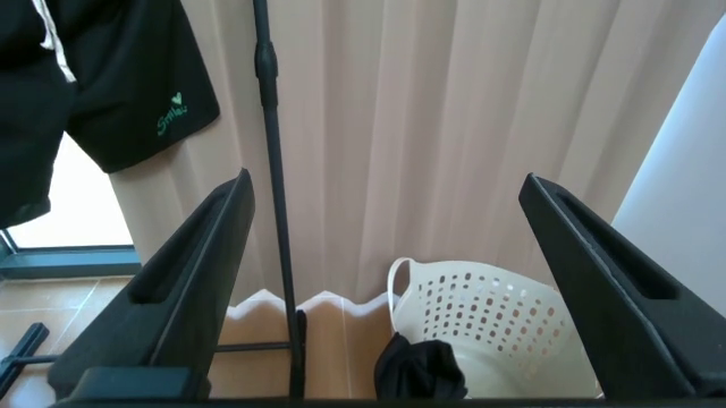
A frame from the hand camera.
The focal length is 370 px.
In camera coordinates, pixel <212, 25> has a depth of 797 millimetres.
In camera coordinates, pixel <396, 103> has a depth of 883 millimetres.
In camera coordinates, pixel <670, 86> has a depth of 910 millimetres.
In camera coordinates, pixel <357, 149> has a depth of 926 millimetres.
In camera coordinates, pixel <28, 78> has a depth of 527 millimetres.
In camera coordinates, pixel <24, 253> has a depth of 1248 millimetres.
